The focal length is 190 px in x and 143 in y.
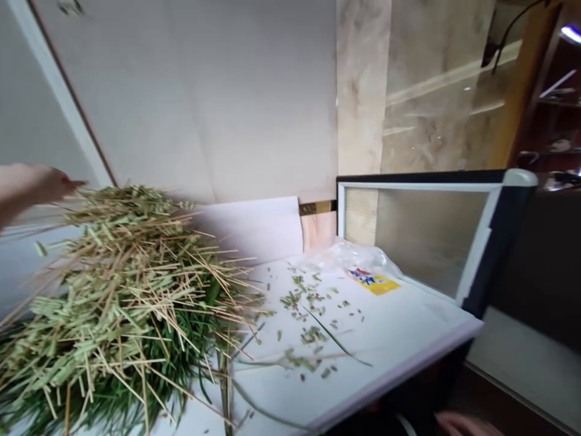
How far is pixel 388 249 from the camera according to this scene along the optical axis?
2.748ft

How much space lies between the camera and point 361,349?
0.399 m

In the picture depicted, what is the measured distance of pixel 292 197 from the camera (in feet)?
2.611

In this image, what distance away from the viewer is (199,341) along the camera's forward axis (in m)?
0.397

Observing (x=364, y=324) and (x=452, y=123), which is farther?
(x=452, y=123)

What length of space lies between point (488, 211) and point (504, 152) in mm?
1333

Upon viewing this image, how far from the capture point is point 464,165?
1.173m

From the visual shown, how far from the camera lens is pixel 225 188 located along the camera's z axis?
698 millimetres

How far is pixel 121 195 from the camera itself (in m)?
0.464

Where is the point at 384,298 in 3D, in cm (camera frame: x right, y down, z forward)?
(27.2, 31.0, 55.9)

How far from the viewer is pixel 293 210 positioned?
31.84 inches

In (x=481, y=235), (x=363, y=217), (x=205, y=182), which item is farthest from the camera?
(x=363, y=217)

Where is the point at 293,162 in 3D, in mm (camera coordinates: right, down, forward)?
(9, -279, 740)

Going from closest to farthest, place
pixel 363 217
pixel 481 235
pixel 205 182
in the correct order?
1. pixel 481 235
2. pixel 205 182
3. pixel 363 217

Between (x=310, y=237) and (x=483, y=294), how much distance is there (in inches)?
23.18

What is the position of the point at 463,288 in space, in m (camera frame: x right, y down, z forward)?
(0.441, 0.240, 0.499)

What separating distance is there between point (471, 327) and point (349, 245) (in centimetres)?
40.3

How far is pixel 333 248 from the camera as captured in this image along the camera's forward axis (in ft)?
2.460

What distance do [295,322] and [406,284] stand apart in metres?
0.382

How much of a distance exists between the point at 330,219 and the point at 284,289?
0.466 meters

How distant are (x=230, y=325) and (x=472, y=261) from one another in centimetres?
61.4

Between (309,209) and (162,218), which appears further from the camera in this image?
(309,209)
